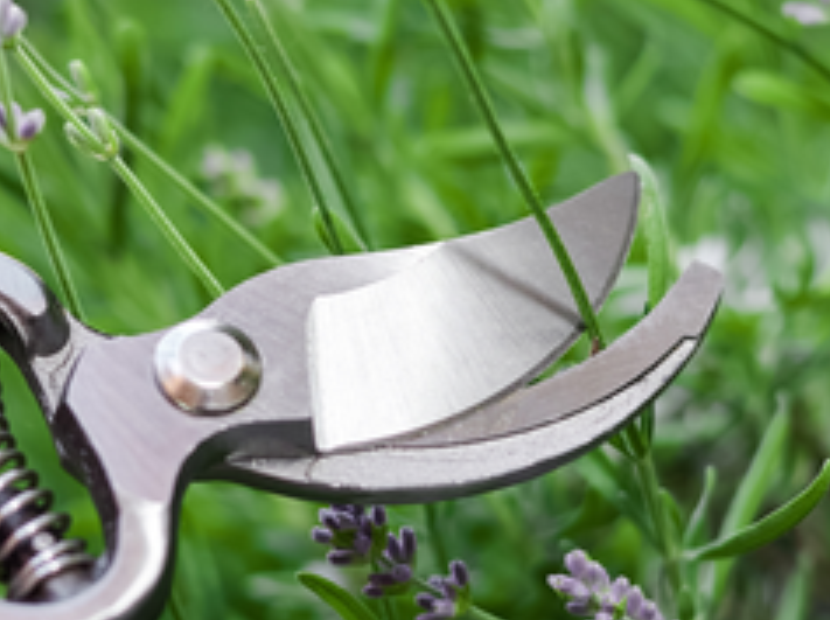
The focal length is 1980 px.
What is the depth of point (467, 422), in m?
0.258
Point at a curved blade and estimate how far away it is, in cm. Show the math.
Pixel: (513, 422)
Opposite edges: (222, 478), (716, 313)
Apparent size = √((716 - 222)² + (478 - 313)²) = 521 px
Actual size ≈ 6.6 cm
Distance = focal length · actual size / apparent size = 1980 · 6.6 / 521 = 25.1 cm
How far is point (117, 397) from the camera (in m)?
0.256
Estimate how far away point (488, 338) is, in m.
0.260
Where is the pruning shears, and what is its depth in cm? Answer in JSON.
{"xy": [211, 397], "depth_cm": 25.2}
